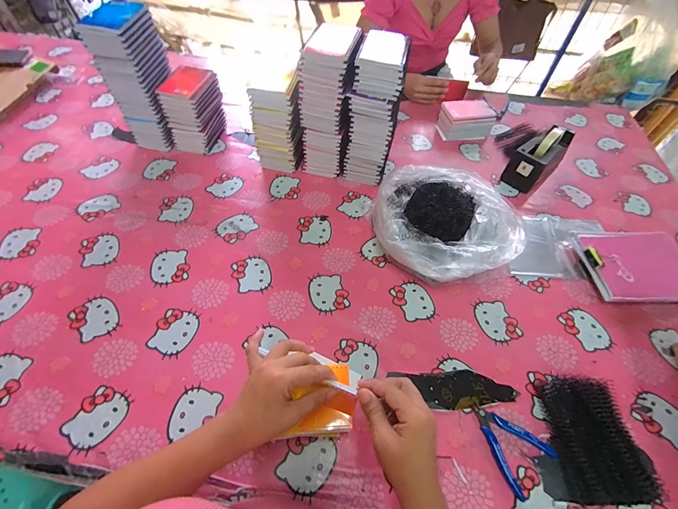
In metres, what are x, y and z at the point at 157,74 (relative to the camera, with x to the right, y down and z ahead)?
(-0.422, -0.419, 0.731)

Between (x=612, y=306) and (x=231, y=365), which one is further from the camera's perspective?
(x=612, y=306)

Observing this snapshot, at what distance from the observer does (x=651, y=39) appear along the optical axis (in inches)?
50.01

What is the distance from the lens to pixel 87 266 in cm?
62.3

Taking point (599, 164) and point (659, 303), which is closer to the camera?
point (659, 303)

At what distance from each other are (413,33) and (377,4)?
15.1 centimetres

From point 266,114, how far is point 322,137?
0.13 meters

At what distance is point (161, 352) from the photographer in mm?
527

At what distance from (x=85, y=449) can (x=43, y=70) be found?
3.689 ft

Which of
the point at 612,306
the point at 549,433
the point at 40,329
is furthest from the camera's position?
the point at 612,306

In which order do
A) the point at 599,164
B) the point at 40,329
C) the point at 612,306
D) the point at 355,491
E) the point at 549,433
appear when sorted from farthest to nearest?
the point at 599,164
the point at 612,306
the point at 40,329
the point at 549,433
the point at 355,491

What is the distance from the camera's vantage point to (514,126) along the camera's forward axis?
38.30 inches

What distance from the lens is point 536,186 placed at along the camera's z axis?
81.9 centimetres

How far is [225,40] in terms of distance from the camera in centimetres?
186.4

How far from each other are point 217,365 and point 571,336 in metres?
0.63

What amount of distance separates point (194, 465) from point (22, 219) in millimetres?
722

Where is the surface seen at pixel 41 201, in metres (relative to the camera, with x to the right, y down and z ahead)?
(-0.683, -0.121, 0.721)

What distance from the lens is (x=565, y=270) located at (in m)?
0.67

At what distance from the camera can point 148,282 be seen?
0.61 m

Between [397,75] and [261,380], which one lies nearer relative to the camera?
[261,380]

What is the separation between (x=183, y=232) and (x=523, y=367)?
2.327 feet

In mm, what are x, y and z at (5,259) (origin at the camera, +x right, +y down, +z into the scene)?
(-665, 10, 625)

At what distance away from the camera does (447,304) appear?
0.60m
